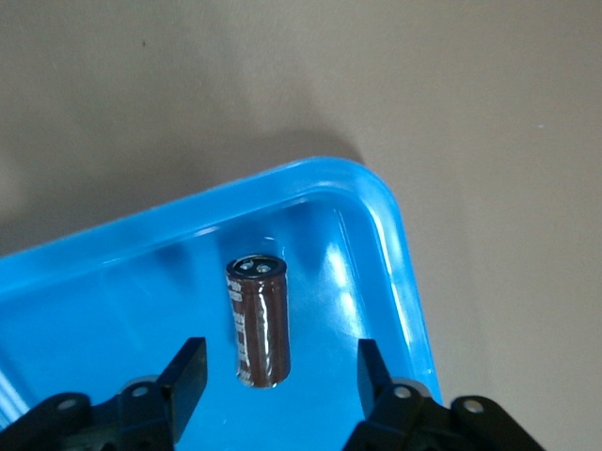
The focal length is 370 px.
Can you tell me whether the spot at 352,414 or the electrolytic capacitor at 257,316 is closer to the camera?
The electrolytic capacitor at 257,316.
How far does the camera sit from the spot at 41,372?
7.7 inches.
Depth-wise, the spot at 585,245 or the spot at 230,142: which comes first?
The spot at 230,142.
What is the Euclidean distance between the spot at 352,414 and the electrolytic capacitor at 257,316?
4.3 inches.
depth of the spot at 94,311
7.4 inches.
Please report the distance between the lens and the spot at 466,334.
8.7 inches.
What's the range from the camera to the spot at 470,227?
7.8 inches.
